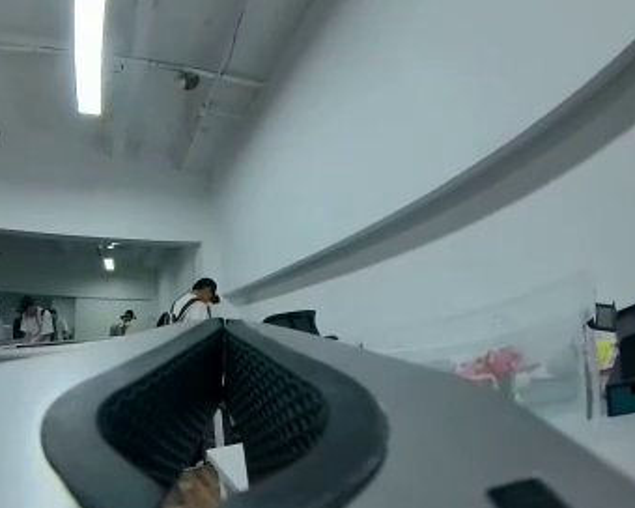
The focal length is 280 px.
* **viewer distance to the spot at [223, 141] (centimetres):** 286.1
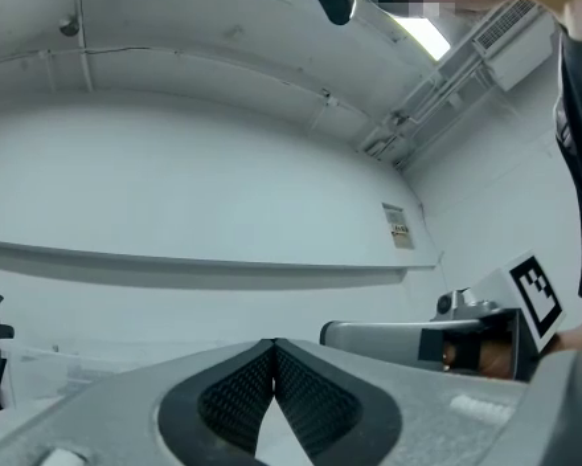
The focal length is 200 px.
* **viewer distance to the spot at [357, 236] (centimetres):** 178.7
